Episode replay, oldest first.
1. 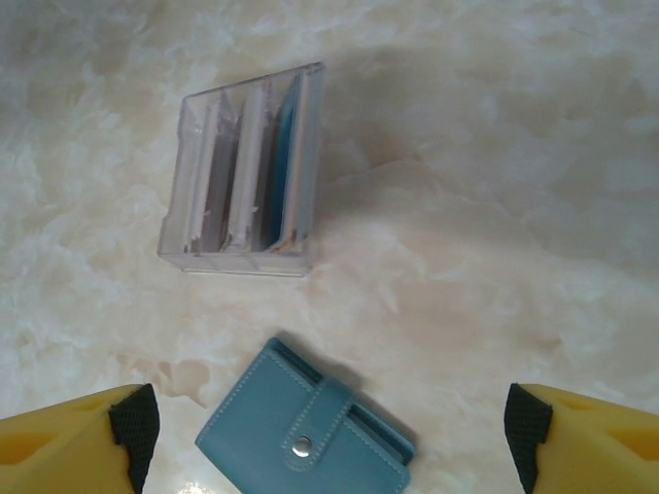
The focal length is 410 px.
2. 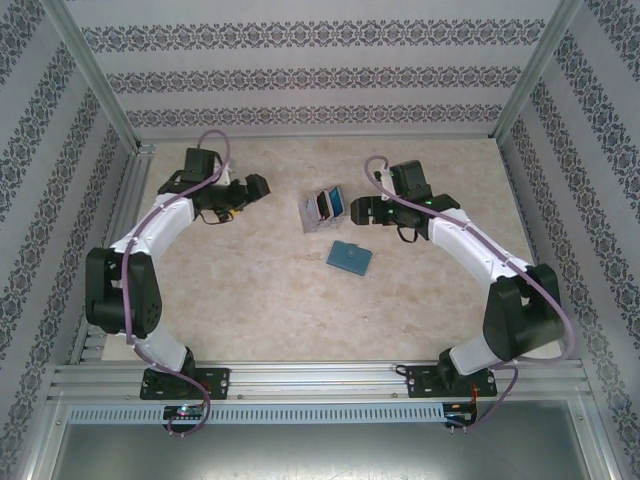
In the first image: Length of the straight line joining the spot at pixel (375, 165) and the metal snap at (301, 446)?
0.169 m
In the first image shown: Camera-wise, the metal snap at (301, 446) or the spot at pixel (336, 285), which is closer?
the metal snap at (301, 446)
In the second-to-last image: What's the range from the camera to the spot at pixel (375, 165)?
0.257 m
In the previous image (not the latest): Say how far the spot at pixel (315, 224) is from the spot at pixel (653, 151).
0.191 m
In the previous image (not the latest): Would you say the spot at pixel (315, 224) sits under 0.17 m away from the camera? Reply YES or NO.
NO
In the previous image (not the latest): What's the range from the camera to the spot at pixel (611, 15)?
0.233 m
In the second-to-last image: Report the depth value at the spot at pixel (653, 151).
0.213 m
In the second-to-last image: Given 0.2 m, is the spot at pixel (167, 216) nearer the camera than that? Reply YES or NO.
NO
